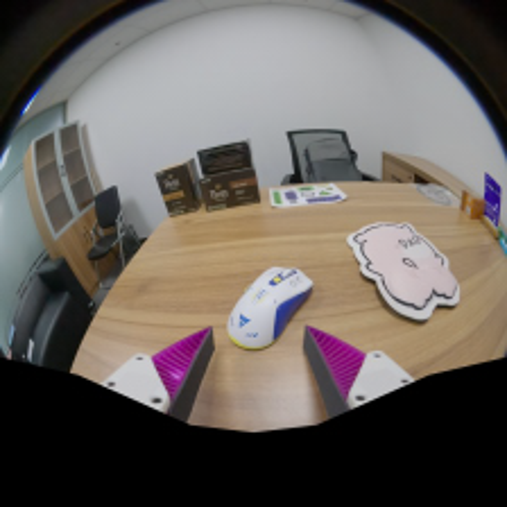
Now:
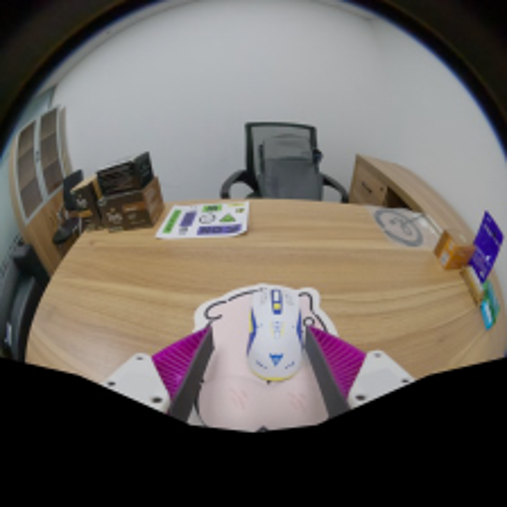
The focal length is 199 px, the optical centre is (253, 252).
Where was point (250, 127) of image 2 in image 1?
[290, 135]
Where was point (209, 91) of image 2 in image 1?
[242, 105]
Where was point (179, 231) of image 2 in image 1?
[290, 202]
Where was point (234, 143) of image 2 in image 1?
[272, 153]
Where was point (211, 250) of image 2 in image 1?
[327, 209]
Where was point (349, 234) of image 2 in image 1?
[408, 198]
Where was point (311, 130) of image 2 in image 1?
[342, 134]
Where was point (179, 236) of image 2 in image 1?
[293, 205]
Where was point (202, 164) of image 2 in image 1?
hidden
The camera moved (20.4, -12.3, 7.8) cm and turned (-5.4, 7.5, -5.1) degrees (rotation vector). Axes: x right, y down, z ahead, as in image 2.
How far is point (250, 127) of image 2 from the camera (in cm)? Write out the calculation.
In image 1: (290, 135)
Lens distortion: too large to triangulate
Estimated depth ≈ 101.9 cm
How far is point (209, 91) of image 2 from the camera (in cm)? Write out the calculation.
In image 1: (242, 105)
Lens distortion: too large to triangulate
Estimated depth ≈ 110.9 cm
